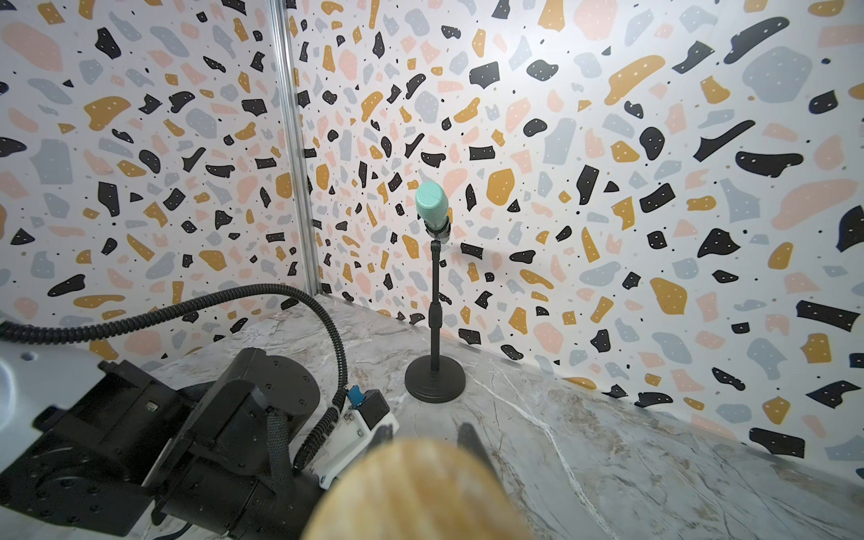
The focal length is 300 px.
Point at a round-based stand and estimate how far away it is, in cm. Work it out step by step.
Position in the image: (436, 387)
Edges: (405, 379), (465, 379)
Apparent span = 465 − 405 = 60 px
Real span ≈ 11.1 cm
Depth = focal length × real span / apparent span = 300 × 11.1 / 60 = 55.5 cm
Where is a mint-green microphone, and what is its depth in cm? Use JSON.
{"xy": [430, 199], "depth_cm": 39.2}
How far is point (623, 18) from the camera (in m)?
0.431
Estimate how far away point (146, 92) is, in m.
0.593
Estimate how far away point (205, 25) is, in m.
0.647
